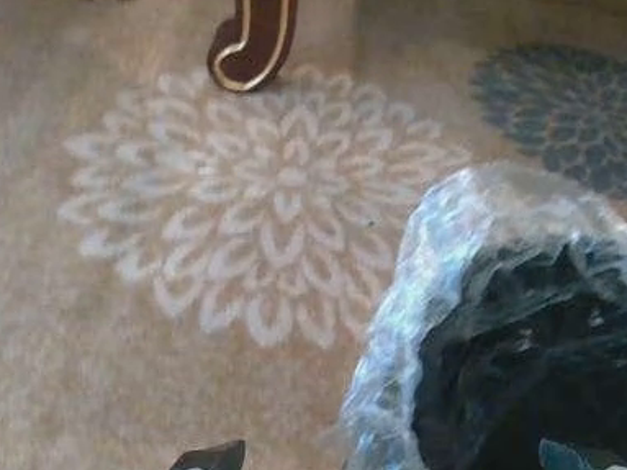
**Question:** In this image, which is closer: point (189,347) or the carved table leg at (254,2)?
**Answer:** point (189,347)

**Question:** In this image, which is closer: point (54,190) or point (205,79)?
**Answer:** point (54,190)

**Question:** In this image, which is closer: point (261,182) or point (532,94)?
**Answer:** point (261,182)

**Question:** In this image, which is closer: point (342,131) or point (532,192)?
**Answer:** point (532,192)

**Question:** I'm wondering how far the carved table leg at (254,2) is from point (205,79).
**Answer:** about 124 millimetres

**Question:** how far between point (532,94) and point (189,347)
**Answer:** about 631 millimetres

